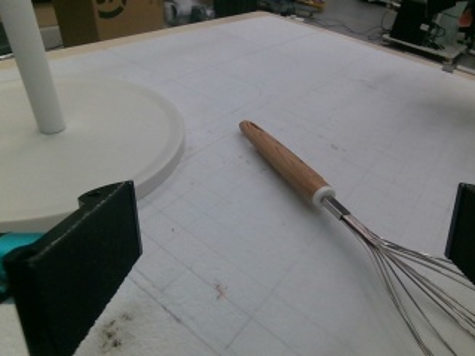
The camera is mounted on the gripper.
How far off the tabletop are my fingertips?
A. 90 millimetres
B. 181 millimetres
A. 90 millimetres
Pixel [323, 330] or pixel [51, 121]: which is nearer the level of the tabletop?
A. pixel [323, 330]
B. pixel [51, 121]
A. pixel [323, 330]
